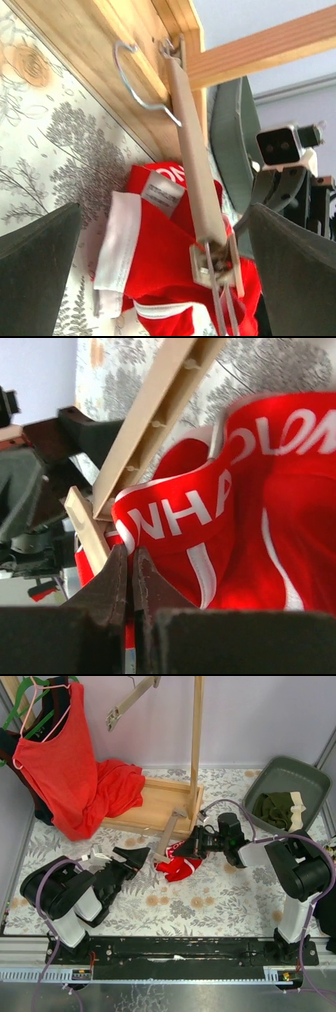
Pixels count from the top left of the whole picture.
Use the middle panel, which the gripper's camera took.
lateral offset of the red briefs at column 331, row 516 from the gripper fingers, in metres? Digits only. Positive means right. +0.086
